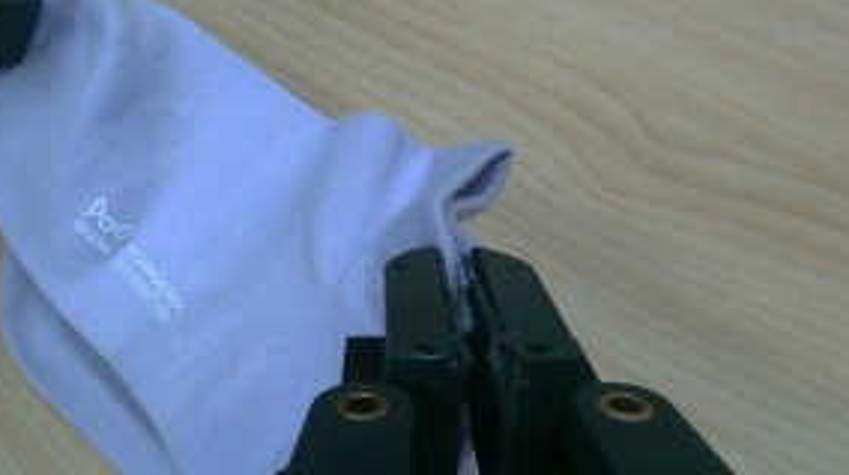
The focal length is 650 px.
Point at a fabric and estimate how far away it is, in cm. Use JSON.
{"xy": [204, 210], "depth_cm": 16.4}
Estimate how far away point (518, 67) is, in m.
0.232
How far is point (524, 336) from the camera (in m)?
0.080
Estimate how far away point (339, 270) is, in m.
0.129
